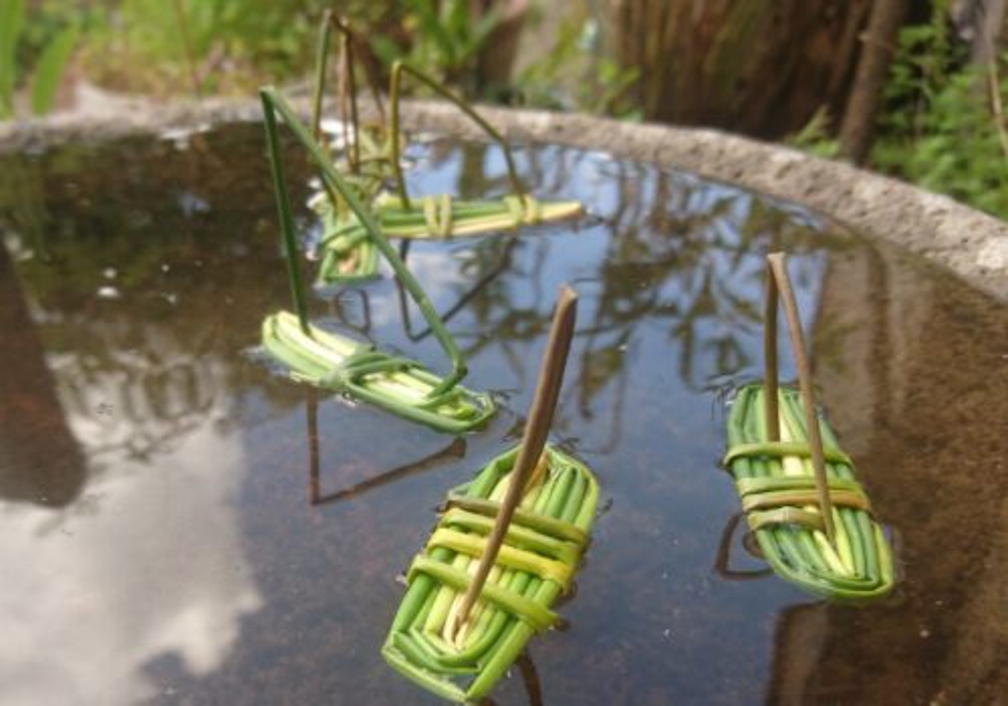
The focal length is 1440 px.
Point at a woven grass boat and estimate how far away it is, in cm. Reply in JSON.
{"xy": [801, 477], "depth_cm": 34.0}
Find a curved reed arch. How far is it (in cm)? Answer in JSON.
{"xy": [361, 216], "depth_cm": 37.2}
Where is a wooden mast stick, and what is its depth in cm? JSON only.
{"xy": [529, 442], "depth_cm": 28.4}
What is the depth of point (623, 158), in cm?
53.5
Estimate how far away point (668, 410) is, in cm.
37.9
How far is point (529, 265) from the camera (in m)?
0.46
